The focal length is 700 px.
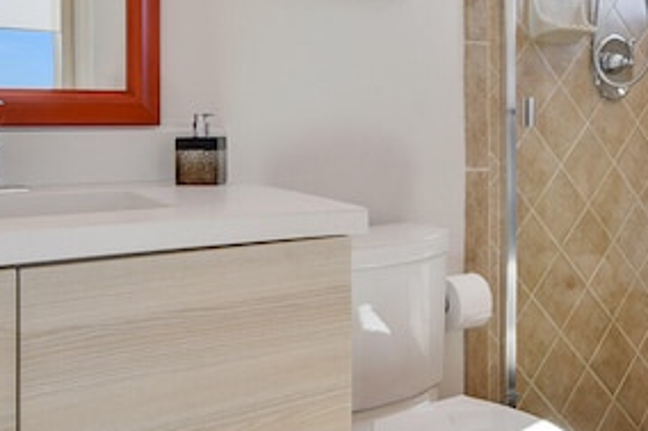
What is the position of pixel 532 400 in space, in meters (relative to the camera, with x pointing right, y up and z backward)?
(0.56, -0.48, -1.97)

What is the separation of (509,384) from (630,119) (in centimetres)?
86

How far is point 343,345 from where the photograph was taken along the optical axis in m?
0.96

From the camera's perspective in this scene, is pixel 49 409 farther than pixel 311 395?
No

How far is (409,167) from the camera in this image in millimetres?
1709

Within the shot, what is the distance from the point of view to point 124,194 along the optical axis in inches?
46.7

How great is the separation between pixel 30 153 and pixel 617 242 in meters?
1.63

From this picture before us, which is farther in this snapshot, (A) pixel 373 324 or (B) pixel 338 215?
(A) pixel 373 324

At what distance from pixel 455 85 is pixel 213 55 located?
0.66m

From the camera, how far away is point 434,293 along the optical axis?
148 centimetres

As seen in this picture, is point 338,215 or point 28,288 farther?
point 338,215

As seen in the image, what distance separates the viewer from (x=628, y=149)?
210 centimetres

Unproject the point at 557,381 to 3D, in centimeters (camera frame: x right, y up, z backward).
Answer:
(64, -44, -201)

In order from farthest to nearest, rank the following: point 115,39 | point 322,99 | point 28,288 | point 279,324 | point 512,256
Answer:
point 512,256
point 322,99
point 115,39
point 279,324
point 28,288

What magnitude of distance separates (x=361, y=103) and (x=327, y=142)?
0.13 meters

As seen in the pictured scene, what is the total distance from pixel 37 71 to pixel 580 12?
1.42 meters

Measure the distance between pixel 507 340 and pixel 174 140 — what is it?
1.05m

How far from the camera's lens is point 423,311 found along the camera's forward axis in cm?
146

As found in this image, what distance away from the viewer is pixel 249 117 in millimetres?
1458

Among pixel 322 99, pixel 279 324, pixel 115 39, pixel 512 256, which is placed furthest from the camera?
pixel 512 256

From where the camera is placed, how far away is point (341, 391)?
0.97m

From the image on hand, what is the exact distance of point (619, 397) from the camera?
2.14 metres

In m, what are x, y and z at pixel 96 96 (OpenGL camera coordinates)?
(-0.42, 0.22, -1.30)
